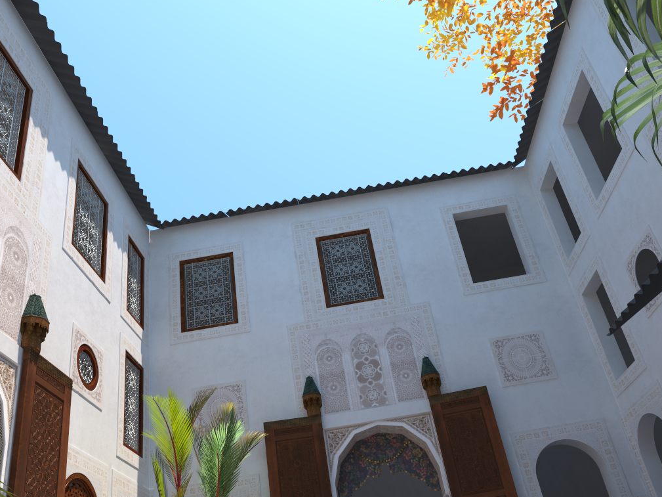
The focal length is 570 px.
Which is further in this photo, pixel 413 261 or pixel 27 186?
pixel 413 261

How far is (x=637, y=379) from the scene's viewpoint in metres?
5.00

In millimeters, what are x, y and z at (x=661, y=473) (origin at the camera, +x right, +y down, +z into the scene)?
(2978, 1999, 4926)

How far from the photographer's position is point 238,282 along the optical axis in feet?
21.7

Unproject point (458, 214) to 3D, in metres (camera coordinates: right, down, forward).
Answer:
(1.50, -0.39, 6.93)

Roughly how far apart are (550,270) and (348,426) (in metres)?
2.82

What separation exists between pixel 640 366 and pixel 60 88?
5669 millimetres

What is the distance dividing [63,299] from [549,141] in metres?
5.04

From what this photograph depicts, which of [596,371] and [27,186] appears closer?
[27,186]

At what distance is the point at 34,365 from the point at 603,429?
16.1 feet

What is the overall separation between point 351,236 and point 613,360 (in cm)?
311

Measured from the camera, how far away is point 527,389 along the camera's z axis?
5.57 metres

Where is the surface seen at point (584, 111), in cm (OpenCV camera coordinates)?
(280, -149, 665)

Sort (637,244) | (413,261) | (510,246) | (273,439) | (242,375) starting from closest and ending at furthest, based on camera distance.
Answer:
(637,244) < (273,439) < (242,375) < (413,261) < (510,246)

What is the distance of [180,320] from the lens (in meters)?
6.39

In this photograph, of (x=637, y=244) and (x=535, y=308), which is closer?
(x=637, y=244)

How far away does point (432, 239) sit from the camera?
6.72 meters

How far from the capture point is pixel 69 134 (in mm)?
5366

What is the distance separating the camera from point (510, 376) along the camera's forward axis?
566 cm

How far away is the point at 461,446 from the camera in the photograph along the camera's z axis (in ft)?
17.1

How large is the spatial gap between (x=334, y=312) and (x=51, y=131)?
3154mm

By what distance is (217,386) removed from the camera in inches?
231

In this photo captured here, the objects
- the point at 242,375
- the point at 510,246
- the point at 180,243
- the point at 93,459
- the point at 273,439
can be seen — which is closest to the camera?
the point at 93,459
